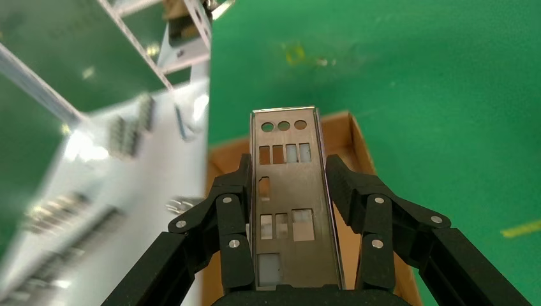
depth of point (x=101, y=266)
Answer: Roughly 44.7 centimetres.
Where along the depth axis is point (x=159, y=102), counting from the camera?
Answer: Approximately 66.0 centimetres.
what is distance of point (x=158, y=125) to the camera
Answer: Depth: 61.2 centimetres.
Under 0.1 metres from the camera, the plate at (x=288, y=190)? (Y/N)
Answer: N
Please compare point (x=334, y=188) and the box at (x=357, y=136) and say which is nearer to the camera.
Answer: The nearer one is point (x=334, y=188).
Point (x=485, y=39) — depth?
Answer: 40.1 centimetres or so.
